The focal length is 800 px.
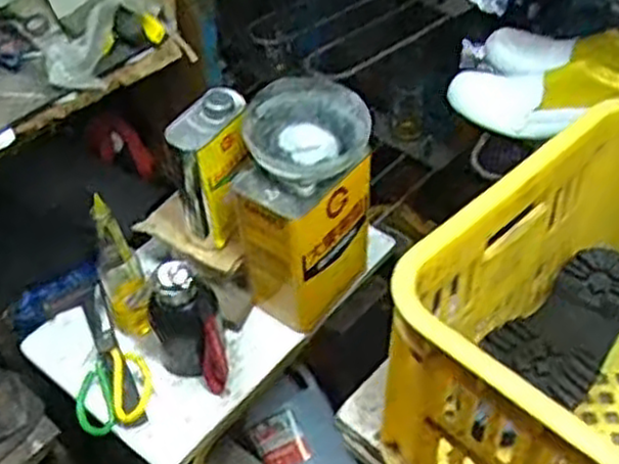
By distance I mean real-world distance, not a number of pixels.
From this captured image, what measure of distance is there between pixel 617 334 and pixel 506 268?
157 mm

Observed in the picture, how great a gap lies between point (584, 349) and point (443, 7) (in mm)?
706

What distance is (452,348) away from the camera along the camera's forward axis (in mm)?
546

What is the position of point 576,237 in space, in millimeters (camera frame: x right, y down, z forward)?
(292, 6, 880)

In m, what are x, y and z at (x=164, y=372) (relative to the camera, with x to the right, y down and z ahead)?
(-0.187, 0.181, 1.018)

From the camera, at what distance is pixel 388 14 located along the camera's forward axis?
1.36 m

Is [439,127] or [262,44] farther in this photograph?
[262,44]

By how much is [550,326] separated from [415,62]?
0.79 m

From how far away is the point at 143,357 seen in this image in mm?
1031

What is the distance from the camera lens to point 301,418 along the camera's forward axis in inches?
47.78

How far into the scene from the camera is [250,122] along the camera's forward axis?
0.97 m

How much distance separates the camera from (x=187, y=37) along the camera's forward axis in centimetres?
109.4

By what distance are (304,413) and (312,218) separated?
39.2 centimetres

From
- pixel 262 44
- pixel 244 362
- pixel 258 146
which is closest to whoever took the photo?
pixel 258 146

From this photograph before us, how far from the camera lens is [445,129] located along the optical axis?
4.699 feet

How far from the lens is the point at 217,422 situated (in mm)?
987

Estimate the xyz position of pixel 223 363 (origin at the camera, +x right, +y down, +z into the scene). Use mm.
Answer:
(-108, 165, 999)

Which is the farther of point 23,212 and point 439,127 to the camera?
point 439,127

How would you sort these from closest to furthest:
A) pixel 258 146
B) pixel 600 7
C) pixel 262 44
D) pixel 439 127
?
pixel 258 146 < pixel 600 7 < pixel 439 127 < pixel 262 44

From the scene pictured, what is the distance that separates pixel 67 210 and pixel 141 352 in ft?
0.96

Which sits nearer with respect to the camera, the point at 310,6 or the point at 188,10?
the point at 188,10

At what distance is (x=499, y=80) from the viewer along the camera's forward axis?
106.4 centimetres

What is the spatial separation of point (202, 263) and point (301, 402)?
0.29 m
